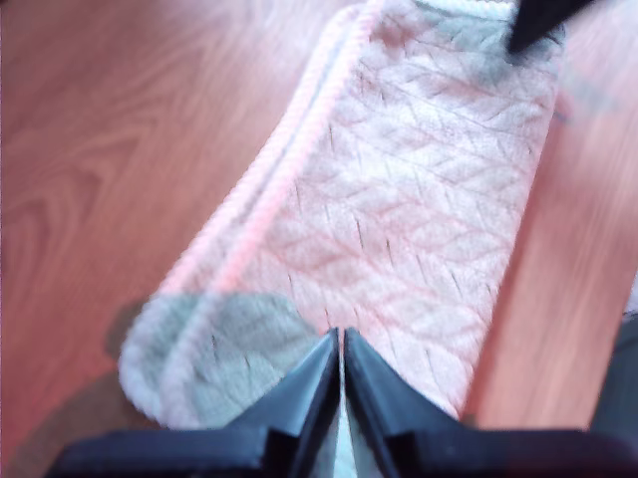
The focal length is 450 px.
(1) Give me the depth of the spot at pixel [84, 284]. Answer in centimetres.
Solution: It's roughly 22.1 centimetres from the lens.
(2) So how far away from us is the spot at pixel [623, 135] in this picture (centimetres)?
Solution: 26.9 centimetres, roughly.
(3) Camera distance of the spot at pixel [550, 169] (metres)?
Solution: Looks like 0.258 metres.
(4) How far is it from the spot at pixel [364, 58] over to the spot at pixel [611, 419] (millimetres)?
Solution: Straight line: 229 millimetres.
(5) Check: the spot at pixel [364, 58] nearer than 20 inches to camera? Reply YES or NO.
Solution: YES
